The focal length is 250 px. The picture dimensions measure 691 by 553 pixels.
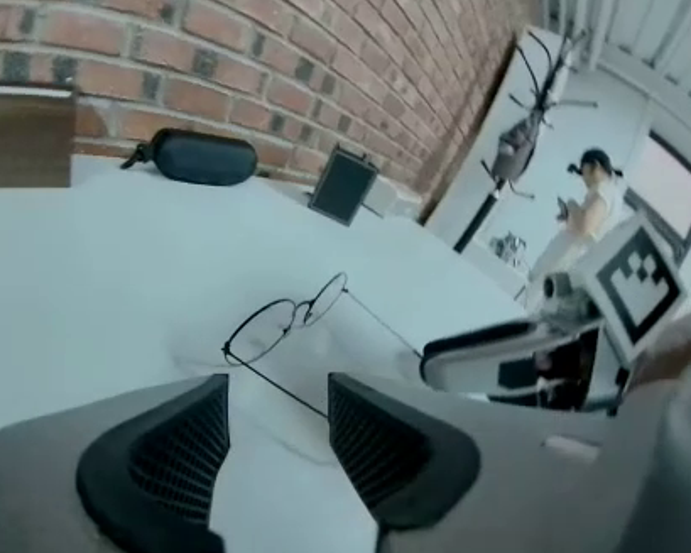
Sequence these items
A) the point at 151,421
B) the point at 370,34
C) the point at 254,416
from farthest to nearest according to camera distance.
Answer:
the point at 370,34
the point at 254,416
the point at 151,421

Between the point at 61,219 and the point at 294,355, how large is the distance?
239 mm

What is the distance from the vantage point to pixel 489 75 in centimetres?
104.4

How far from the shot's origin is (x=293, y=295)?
0.797 feet

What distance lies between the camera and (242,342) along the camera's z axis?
0.170 meters

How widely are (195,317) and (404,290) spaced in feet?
0.996

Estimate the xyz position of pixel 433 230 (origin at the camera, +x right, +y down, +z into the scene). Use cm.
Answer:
(50.9, -25.4, 146.6)

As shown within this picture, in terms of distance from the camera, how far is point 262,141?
1.446ft

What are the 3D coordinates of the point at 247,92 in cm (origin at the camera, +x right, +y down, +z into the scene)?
(-15.5, -31.8, 34.9)

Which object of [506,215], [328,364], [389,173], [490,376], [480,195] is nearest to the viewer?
[490,376]

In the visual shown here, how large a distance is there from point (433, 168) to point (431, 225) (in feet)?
1.170

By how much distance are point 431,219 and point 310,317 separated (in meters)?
1.384

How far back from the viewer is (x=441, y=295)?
18.15 inches

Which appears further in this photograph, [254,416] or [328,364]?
[328,364]

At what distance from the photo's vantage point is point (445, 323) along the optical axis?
0.378 m

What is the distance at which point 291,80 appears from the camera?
39.3cm

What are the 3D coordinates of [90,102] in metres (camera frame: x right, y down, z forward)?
(-0.320, -0.228, 0.179)

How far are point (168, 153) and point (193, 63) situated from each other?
0.158 metres

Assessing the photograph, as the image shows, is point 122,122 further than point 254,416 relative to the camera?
Yes

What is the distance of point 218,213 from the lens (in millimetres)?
280

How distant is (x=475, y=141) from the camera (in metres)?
1.243

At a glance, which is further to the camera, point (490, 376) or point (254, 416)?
point (490, 376)

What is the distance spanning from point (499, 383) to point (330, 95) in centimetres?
58.2
